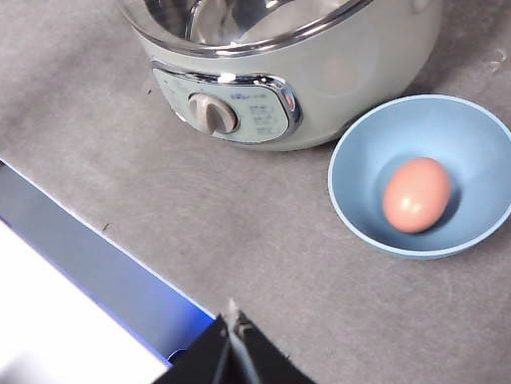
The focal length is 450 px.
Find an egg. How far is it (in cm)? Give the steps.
Pixel: (416, 195)
Endpoints: (398, 230), (434, 159)
Apparent size = sqrt((434 - 398)**2 + (230 - 159)**2) = 80 px
Real size ~ 5.6 cm
Distance from the camera = focal length * real size / apparent size = 450 * 5.6 / 80 = 31.5 cm
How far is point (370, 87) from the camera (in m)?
0.327
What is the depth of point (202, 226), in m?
0.404
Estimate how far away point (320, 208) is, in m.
0.376
